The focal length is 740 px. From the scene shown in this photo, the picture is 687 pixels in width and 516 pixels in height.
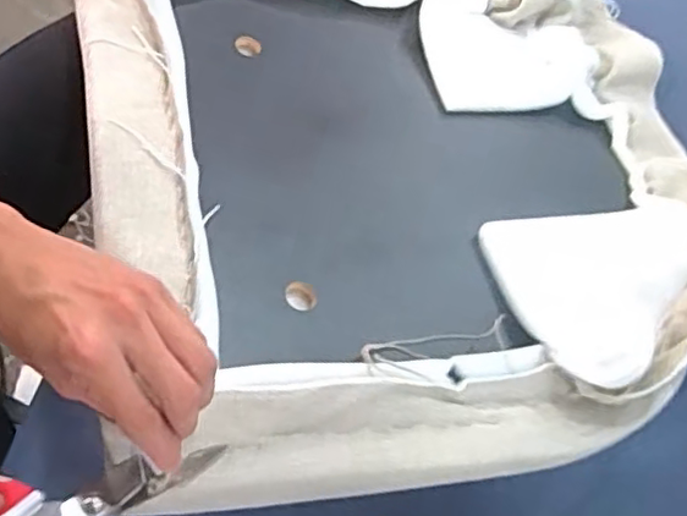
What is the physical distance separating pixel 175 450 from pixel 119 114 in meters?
0.250

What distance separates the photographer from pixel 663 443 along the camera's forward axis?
626mm

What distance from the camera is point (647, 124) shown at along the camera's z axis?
26.07 inches

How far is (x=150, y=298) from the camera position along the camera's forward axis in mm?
342

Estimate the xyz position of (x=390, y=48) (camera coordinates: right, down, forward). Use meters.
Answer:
(0.036, -0.177, 0.635)

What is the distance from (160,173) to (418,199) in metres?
0.195

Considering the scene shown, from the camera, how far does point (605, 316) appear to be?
52.1 centimetres

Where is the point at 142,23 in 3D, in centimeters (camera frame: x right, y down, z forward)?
(-15.1, -17.5, 53.3)

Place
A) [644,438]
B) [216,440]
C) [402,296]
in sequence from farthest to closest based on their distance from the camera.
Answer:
[644,438] > [402,296] > [216,440]

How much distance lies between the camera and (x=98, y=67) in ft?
1.672

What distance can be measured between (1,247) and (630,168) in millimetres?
502

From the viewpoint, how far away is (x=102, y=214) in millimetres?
455

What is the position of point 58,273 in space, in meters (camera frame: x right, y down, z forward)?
(-0.139, 0.007, 0.344)

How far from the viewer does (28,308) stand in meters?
0.328

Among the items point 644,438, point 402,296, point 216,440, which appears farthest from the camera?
point 644,438

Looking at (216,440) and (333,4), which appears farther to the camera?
(333,4)

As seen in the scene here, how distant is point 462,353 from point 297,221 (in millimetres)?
137

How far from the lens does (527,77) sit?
25.91 inches

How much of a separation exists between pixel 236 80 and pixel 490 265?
230 mm

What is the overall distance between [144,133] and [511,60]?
1.102 ft

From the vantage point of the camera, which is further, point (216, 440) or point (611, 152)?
point (611, 152)

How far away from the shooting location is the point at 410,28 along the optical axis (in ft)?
2.123
